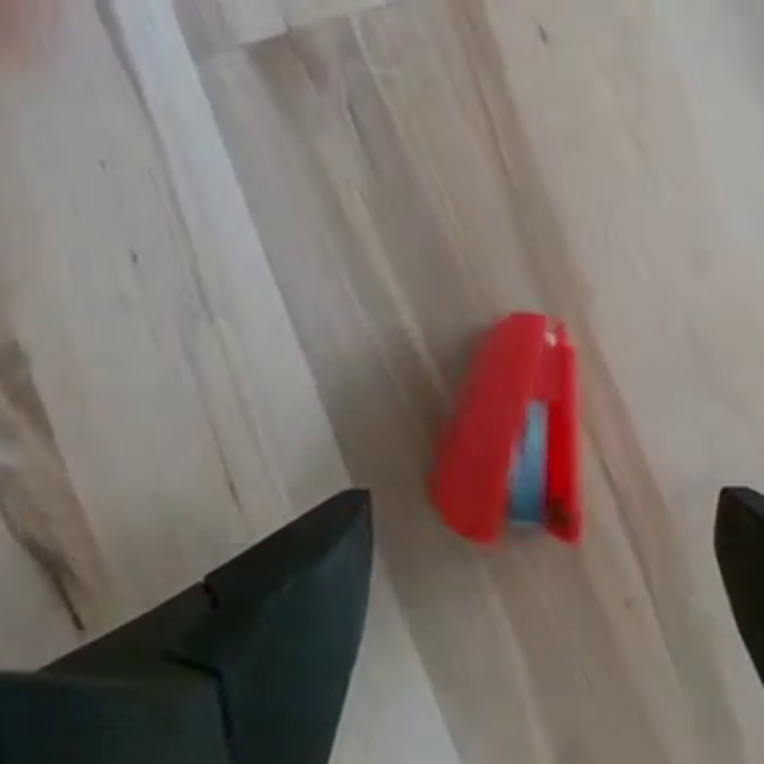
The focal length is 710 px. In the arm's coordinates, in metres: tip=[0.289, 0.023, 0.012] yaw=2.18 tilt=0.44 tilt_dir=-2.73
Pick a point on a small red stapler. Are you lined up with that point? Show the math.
Small red stapler: pixel (511, 456)
Spot straight below the gripper: (544, 509)
Offset right in the picture ≈ -0.006 m
Offset up in the picture ≈ 0.009 m
Picture right, in the arm's axes = (cos(yaw), sin(yaw)) = (cos(2.18), sin(2.18)) = (-0.572, 0.820)
Picture up, in the arm's axes = (-sin(yaw), cos(yaw)) = (-0.820, -0.572)
Move = offset right × picture right + offset up × picture up = -0.006 × (-0.572, 0.820) + 0.009 × (-0.820, -0.572) = (-0.004, -0.010) m
Goal = tip + move = (0.289, 0.023) + (-0.004, -0.010) = (0.285, 0.013) m
Distance to move = √((-0.004)² + (-0.010)²) = 0.011 m
Lined up (within 0.02 m)? 0.011 < 0.02, so yes
